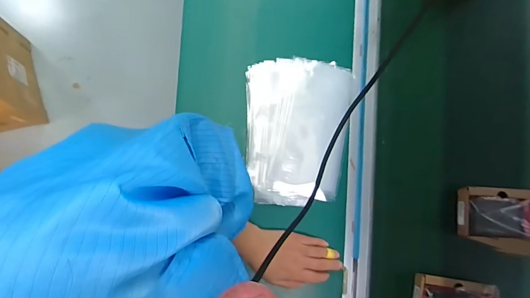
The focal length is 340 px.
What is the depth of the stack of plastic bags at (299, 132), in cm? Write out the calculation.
Edges: (299, 57), (299, 206)
Real span ≈ 25.6 cm
Span in pixels = 206 - 57 = 149 px
Depth = focal length · real span / span in pixels = 340 · 25.6 / 149 = 58.4 cm
